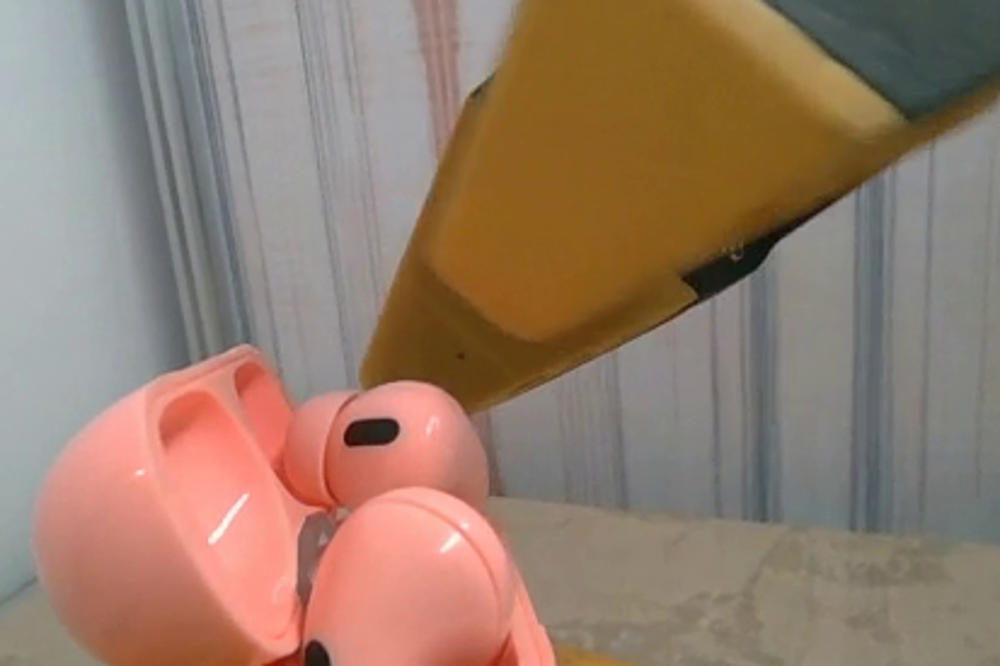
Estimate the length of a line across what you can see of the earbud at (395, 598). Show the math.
True span ≈ 1.5 cm
Endpoints: (311, 598), (514, 598)
Span in the image = 514 − 311 = 203 px
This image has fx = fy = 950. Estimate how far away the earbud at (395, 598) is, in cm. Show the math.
Depth = focal length × true span ÷ span in the image = 950 × 1.5 ÷ 203 = 7.0 cm
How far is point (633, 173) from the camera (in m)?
0.085
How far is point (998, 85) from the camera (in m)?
0.082
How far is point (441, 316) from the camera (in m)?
0.164
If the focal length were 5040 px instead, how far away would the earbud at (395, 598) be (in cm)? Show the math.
Depth = focal length × true span ÷ span in the image = 5040 × 1.5 ÷ 203 = 37.2 cm
